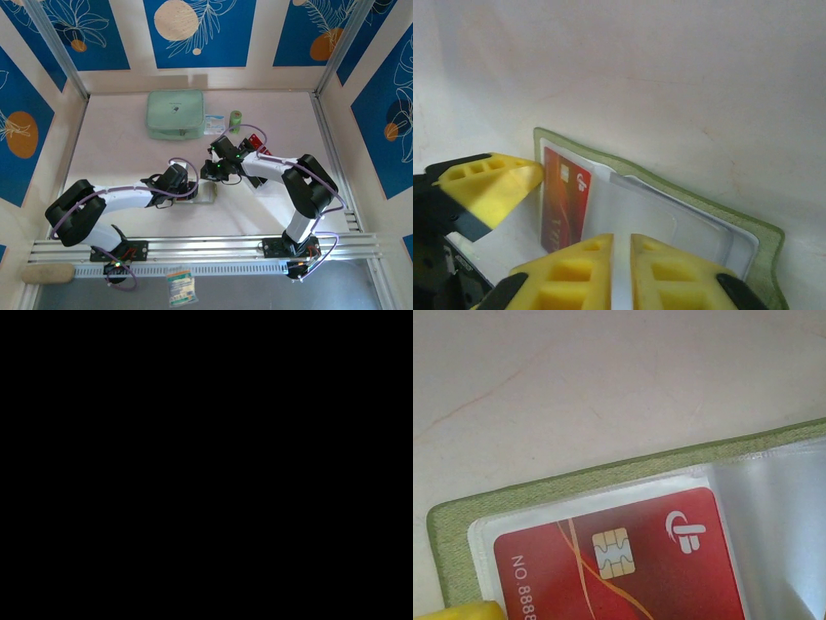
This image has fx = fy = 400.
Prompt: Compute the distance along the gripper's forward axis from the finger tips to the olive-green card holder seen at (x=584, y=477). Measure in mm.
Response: 23

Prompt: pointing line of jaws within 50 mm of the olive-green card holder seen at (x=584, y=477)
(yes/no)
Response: yes

